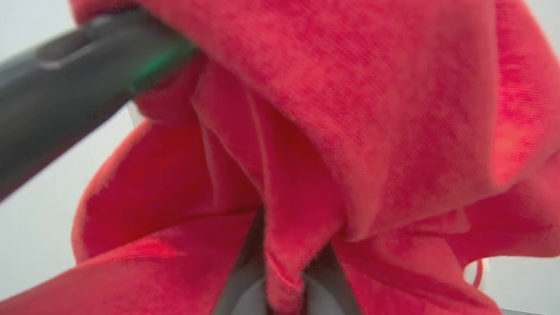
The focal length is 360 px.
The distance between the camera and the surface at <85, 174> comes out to 63.6 centimetres.
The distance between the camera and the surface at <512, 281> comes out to 59.8 centimetres.
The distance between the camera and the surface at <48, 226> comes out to 58.3 centimetres.
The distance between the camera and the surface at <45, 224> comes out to 58.0 centimetres.
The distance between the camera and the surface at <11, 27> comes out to 56.9 centimetres.
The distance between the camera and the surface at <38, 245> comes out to 57.1 centimetres.
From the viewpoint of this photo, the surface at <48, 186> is 58.8 centimetres away.
